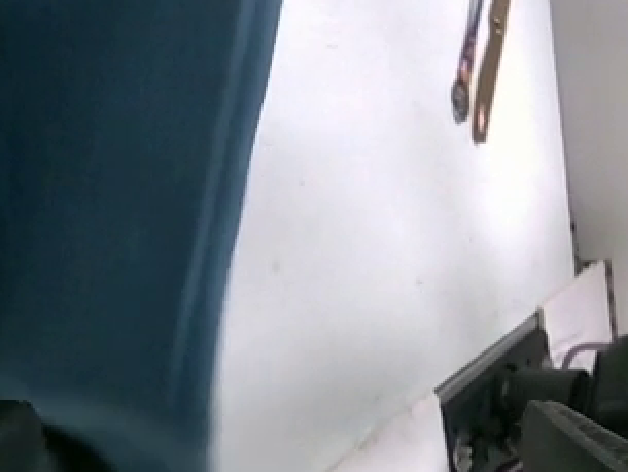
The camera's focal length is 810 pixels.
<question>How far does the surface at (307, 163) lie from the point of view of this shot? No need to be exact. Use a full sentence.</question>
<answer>In this image, the depth of the surface at (307, 163) is roughly 42 cm.</answer>
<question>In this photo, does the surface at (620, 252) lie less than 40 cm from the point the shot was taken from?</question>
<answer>No</answer>
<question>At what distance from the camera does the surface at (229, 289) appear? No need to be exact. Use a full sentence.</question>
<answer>Along the camera's viewing axis, the surface at (229, 289) is 37 cm out.</answer>
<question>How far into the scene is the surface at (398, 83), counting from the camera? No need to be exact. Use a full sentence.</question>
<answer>The surface at (398, 83) is at a depth of 51 cm.</answer>
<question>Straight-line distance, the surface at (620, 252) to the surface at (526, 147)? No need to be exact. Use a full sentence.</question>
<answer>The surface at (620, 252) and the surface at (526, 147) are 24 cm apart.</answer>
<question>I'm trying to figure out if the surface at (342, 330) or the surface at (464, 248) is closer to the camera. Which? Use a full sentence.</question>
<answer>Comparing how far the surface at (342, 330) and the surface at (464, 248) are from the camera, the nearer is the surface at (342, 330).</answer>
